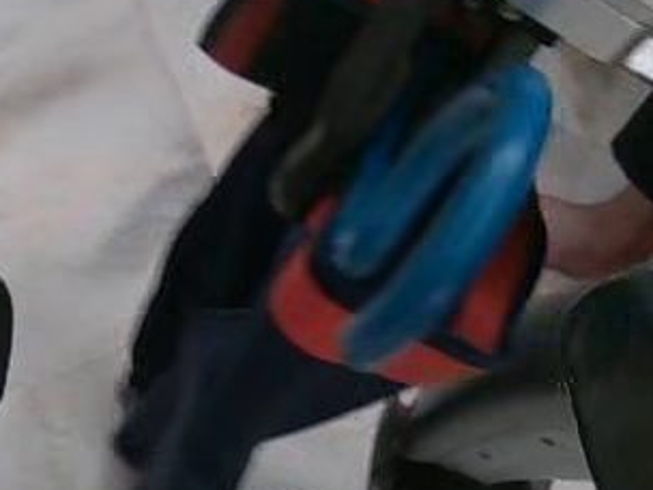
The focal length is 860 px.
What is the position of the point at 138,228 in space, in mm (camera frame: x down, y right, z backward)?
(-17, -199, -900)

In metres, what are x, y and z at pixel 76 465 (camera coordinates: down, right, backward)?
(0.200, -0.226, -0.755)

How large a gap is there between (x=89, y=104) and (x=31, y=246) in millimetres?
191

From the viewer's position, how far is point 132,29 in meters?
1.018

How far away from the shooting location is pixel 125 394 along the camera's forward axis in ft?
2.632

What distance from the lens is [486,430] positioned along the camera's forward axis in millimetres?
401

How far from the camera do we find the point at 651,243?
1.040m

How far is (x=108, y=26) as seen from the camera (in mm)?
1009

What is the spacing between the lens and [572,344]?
109 millimetres

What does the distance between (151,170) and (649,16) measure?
81.2 centimetres

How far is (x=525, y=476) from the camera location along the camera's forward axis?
0.425m

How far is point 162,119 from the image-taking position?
0.976 meters

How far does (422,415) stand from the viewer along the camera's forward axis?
0.442 m

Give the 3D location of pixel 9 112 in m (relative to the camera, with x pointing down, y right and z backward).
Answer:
(-0.145, -0.345, -0.913)
